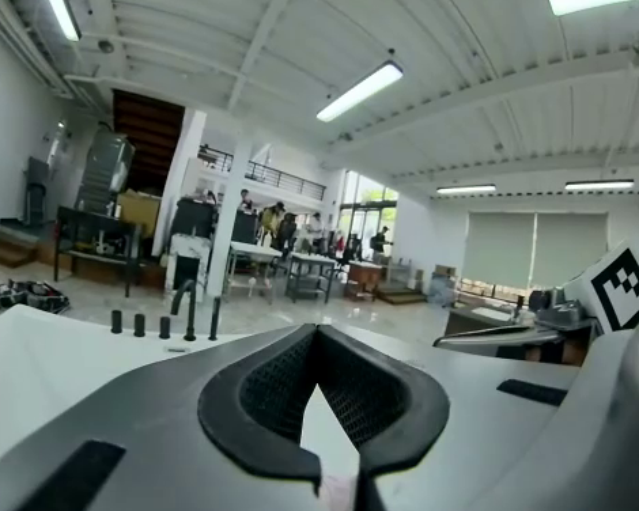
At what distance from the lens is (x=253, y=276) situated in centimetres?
327.4

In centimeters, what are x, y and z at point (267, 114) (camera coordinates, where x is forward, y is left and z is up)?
(279.5, 85.7, 227.1)

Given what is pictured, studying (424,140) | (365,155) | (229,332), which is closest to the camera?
(229,332)

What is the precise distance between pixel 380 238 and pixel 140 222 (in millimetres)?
5079

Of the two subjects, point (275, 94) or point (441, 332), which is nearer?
point (275, 94)

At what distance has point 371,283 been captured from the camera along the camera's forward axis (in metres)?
4.389

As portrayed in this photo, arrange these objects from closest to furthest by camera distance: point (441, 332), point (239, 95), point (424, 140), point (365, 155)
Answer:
point (239, 95) → point (424, 140) → point (441, 332) → point (365, 155)

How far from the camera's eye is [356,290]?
14.158ft

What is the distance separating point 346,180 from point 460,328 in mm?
5131

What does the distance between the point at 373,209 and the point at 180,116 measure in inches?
192.49

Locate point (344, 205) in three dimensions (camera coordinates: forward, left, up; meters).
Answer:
(5.666, -0.722, 1.398)

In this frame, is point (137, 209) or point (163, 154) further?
point (163, 154)

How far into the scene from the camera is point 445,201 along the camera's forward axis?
5.079m

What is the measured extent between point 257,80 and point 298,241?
3174 millimetres

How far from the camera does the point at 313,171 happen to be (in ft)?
17.969

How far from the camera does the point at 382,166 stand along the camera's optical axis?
4.118 meters

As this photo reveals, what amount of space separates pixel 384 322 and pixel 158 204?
12.675 ft

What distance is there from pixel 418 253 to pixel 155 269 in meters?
5.899

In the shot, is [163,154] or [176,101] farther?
[163,154]

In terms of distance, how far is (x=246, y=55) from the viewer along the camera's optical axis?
1392 millimetres

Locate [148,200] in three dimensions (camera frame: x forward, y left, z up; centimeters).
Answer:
(224.3, 233.8, 68.1)

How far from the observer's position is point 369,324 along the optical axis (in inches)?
123.13

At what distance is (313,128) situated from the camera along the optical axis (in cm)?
305.0
